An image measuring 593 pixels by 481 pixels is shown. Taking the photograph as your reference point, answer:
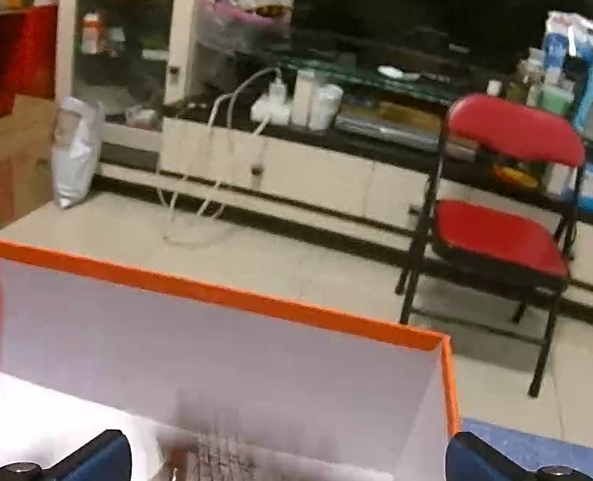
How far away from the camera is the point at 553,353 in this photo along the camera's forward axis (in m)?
1.199

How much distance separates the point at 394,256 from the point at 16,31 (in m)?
1.308

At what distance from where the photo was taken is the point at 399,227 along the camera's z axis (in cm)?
138.8

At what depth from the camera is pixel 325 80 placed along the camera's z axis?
4.503 feet

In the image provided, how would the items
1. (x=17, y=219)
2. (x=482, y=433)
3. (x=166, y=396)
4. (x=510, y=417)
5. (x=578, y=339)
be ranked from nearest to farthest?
(x=166, y=396), (x=482, y=433), (x=510, y=417), (x=578, y=339), (x=17, y=219)

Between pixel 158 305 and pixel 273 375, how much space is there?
69 millimetres

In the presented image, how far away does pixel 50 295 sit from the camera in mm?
286

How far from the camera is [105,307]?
0.283 m

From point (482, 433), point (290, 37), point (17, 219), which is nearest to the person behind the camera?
point (482, 433)

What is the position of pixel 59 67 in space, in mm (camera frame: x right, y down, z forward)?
(-755, -575, 1633)

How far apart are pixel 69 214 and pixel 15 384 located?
4.066 ft

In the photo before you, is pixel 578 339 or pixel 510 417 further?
pixel 578 339

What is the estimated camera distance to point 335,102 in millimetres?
1408

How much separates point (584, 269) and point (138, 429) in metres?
1.269

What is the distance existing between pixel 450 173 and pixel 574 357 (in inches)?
21.11

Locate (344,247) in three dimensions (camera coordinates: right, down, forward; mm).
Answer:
(126, 19, 1484)

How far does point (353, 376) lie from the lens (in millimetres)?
272

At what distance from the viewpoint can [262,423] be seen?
29.3 cm

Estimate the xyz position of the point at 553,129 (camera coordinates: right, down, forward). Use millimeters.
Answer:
(532, -243, 1067)

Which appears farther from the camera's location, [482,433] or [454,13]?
[454,13]

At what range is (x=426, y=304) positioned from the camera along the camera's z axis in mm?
1291

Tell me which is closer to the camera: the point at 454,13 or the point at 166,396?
the point at 166,396

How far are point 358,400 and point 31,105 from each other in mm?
1442
